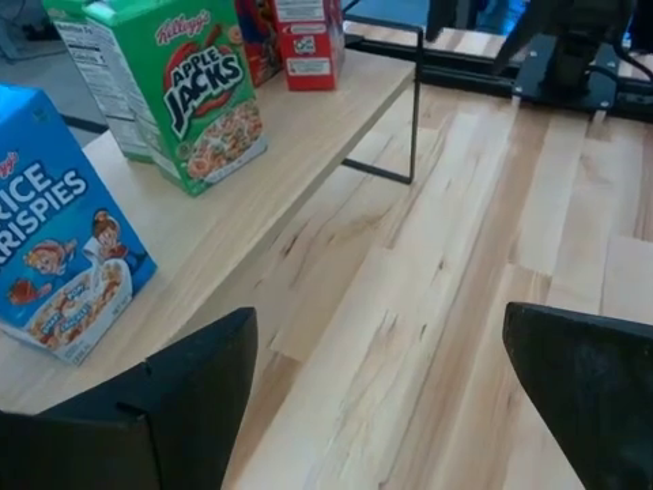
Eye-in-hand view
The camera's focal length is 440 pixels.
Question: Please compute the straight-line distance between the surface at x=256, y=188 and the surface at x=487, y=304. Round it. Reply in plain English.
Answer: 0.24 m

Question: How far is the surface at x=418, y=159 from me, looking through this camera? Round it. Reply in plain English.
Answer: Around 0.56 m.

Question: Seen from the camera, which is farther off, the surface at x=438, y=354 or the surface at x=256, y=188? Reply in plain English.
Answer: It's the surface at x=438, y=354.

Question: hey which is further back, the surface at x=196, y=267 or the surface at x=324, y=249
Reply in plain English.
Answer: The more distant is the surface at x=324, y=249.

